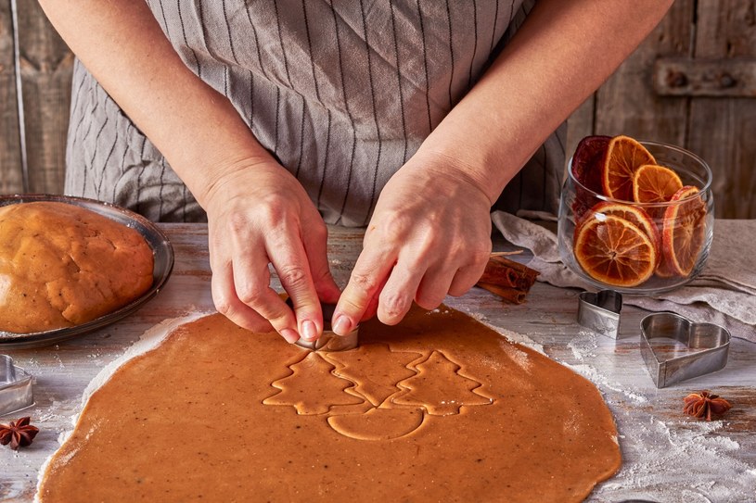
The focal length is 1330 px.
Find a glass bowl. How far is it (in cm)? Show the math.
Location: (639, 231)
Endpoints: (561, 255), (713, 207)
Size in the image = √((713 - 561)² + (255 - 207)²) = 159 px
Real size ≈ 12.1 cm
Distance from the camera = focal length · real size / size in the image = 1330 · 12.1 / 159 = 101.2 cm
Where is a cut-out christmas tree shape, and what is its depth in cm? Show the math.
Location: (441, 387)
Endpoints: (397, 383), (492, 398)
Size in the image = √((492 - 397)² + (398 - 383)²) = 96 px
Real size ≈ 6.7 cm
Distance from the camera = focal length · real size / size in the image = 1330 · 6.7 / 96 = 92.8 cm
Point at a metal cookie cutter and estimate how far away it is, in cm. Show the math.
Location: (682, 347)
Endpoints: (641, 345), (728, 350)
Size in the image = √((728 - 641)² + (350 - 345)²) = 87 px
Real size ≈ 6.4 cm
Distance from the camera = focal length · real size / size in the image = 1330 · 6.4 / 87 = 97.8 cm
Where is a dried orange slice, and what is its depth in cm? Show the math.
Location: (684, 231)
Endpoints: (679, 273), (689, 185)
Size in the image = √((689 - 679)² + (273 - 185)²) = 89 px
Real size ≈ 6.7 cm
Distance from the camera = focal length · real size / size in the image = 1330 · 6.7 / 89 = 100.1 cm
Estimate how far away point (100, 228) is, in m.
1.038
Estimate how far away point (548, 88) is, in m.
1.030
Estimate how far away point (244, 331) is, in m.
1.000
